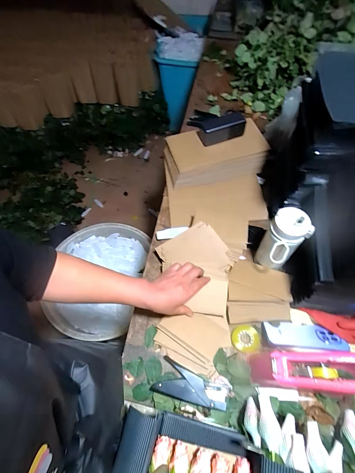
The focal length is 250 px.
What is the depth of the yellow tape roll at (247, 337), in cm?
56.8
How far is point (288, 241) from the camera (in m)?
0.510
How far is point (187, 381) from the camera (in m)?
0.506
